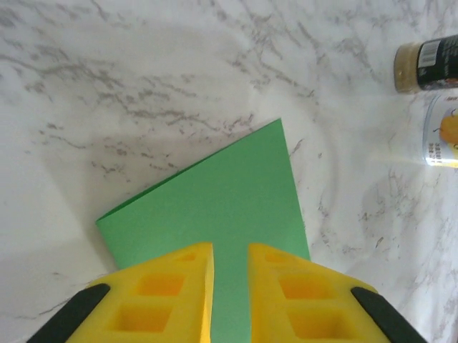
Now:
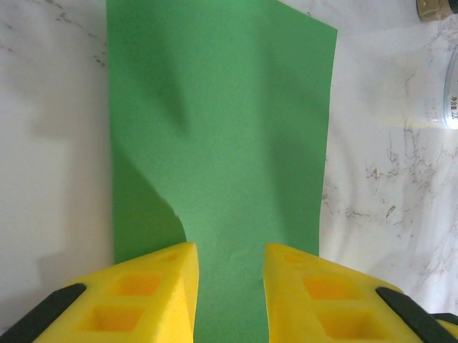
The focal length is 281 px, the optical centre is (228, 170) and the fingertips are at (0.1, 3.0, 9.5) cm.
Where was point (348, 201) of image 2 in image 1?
[345, 240]
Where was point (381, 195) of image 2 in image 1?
[370, 231]
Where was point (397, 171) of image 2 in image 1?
[384, 210]
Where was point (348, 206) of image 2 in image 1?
[345, 244]
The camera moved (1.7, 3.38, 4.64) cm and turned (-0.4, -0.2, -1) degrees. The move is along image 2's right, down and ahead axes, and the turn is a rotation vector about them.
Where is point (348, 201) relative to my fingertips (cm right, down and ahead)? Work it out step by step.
Same point in image 1: (345, 240)
Lens distortion: small
Corrected for the turn = (345, 240) rotated by (0.4, 0.2, 1) degrees = (345, 240)
Parallax in y = 240 − 201 = 39 px
Pixels from centre = 240 − 170 = 70 px
Depth = (focal length × move down − pixels from centre × move ahead) / parallax = (281 × 3.38 − 70 × 4.64) / 39 = (949.78 − 324.8) / 39 = 624.98 / 39 = 16.0 cm
Right of the camera = (x − centre x) × depth / focal length = (348 − 228) × 16.0 / 281 = 6.8 cm
Down from the camera = (y − centre y) × depth / focal length = (201 − 170) × 16.0 / 281 = 1.8 cm
From the fingertips = (right, down, depth) − fingertips = (6.8, 1.8, 16.0) − (0.1, 3.0, 9.5) = (6.7, -1.2, 6.5) cm
Between the fingers? no
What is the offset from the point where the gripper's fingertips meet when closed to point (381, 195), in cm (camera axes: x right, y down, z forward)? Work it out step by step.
Same point in image 1: (370, 231)
Lens distortion: small
Corrected for the turn = (370, 231) rotated by (0.4, 0.2, 1) degrees = (370, 232)
Parallax in y = 232 − 195 = 37 px
Pixels from centre = 232 − 170 = 62 px
Depth = (focal length × move down − pixels from centre × move ahead) / parallax = (281 × 3.38 − 62 × 4.64) / 37 = (949.78 − 287.68) / 37 = 662.1 / 37 = 17.9 cm
Right of the camera = (x − centre x) × depth / focal length = (381 − 228) × 17.9 / 281 = 9.7 cm
Down from the camera = (y − centre y) × depth / focal length = (195 − 170) × 17.9 / 281 = 1.6 cm
From the fingertips = (right, down, depth) − fingertips = (9.7, 1.6, 17.9) − (0.1, 3.0, 9.5) = (9.6, -1.4, 8.4) cm
Between the fingers? no
